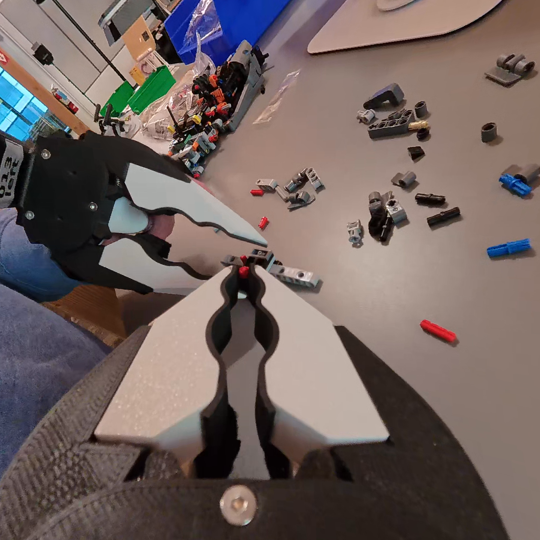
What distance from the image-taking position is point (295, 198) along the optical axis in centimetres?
26.6

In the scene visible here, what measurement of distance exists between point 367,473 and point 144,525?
0.04 meters

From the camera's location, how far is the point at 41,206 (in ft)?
0.61

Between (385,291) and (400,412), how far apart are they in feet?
0.39

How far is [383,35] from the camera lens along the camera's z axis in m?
0.34

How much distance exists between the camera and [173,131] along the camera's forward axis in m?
0.45

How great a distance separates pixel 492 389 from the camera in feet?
0.43

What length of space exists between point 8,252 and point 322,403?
1.047ft

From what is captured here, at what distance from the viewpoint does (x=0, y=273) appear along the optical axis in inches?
10.38

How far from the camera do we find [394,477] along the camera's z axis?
56 mm

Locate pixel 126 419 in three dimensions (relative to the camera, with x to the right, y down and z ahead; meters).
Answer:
(-0.032, 0.033, 0.061)

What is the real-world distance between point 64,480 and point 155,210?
173 millimetres

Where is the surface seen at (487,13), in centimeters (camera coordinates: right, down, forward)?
(16.6, -19.6, 27.2)

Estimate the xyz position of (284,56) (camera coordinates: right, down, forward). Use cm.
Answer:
(1.7, -30.0, 46.6)

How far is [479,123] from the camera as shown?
0.21 metres

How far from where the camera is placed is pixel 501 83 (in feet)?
0.73
